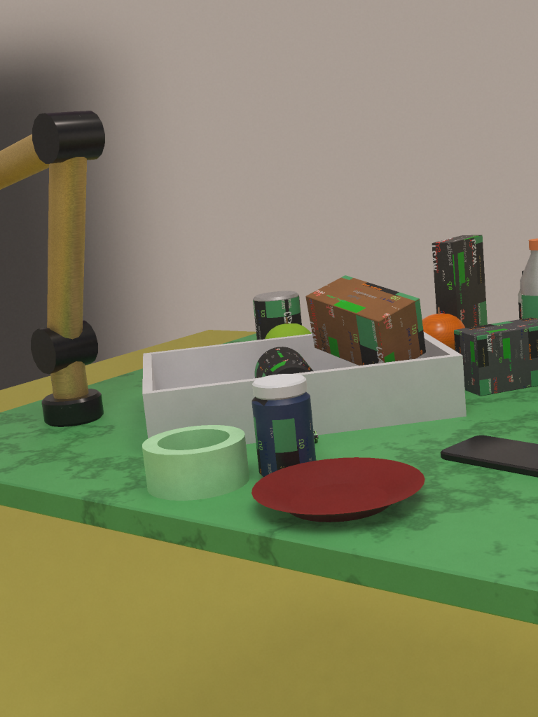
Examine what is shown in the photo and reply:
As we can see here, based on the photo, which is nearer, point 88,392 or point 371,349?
point 371,349

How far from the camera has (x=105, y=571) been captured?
332.6 cm

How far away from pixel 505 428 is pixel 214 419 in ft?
1.096

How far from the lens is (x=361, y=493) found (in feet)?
3.276

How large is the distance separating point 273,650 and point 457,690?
1.668 ft

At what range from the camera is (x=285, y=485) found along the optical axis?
3.351 feet

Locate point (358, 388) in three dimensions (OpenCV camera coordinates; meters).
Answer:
(0.105, 0.036, 1.224)

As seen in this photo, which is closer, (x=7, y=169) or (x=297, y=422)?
(x=297, y=422)

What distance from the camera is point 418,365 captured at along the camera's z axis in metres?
1.227

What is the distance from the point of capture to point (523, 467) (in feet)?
3.331

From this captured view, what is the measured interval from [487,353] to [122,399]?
533 mm

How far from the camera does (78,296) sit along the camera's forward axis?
136.2cm

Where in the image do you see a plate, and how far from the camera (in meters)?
(338, 488), 1.019 meters

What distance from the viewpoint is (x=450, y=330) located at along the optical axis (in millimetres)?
1515

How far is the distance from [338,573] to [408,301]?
1.532 ft

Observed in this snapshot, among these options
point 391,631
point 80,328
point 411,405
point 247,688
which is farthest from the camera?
point 391,631

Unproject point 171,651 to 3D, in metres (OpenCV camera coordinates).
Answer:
(-0.256, 0.774, 2.736)

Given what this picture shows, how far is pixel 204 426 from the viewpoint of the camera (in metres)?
1.132
